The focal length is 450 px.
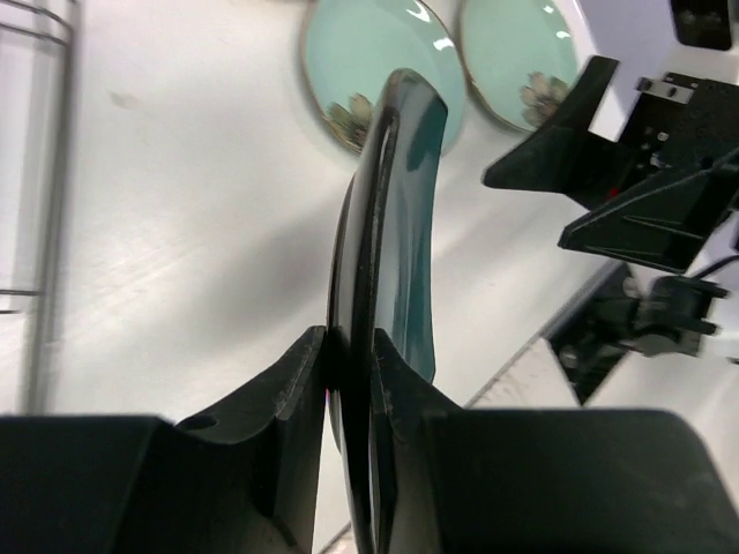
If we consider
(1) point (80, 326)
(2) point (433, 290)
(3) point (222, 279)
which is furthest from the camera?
(2) point (433, 290)

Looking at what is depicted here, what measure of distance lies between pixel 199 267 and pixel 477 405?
343 mm

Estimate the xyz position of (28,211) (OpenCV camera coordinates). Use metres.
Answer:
(-0.257, -0.055, 0.340)

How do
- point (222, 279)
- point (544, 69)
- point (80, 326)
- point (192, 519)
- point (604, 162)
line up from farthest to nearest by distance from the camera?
point (544, 69)
point (222, 279)
point (80, 326)
point (604, 162)
point (192, 519)

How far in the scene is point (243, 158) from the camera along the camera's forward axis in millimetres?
415

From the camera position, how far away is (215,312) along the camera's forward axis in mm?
399

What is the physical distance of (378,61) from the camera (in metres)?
0.483

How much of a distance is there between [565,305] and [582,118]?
1.082ft

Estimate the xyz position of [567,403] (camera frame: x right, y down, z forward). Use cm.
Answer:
(26.6, 15.6, 58.8)

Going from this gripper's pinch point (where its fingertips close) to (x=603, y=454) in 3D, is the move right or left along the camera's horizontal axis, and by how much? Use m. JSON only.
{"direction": "right", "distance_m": 0.022}

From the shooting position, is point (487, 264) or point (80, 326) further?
point (487, 264)

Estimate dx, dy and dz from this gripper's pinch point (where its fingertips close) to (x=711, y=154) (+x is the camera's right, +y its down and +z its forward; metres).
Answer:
(0.192, -0.087, 0.090)

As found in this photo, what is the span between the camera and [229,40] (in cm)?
41.4

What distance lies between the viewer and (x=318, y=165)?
0.448 meters

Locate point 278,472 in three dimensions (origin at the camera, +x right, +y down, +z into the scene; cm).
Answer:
(-1.3, 2.9, 6.9)

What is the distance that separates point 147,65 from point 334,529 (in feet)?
1.507

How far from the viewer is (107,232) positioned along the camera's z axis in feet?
1.193

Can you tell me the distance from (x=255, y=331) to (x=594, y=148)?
1.036ft

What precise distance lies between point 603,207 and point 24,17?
0.438 meters

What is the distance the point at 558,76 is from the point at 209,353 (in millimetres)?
558

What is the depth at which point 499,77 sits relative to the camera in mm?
553

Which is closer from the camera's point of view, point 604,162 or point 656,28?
point 604,162

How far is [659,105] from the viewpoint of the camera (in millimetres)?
298

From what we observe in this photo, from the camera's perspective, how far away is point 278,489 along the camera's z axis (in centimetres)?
6.9

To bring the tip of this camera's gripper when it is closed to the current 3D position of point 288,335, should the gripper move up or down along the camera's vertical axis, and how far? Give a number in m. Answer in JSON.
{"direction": "down", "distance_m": 0.031}

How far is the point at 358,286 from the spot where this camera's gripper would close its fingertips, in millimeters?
30

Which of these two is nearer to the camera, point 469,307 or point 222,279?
point 222,279
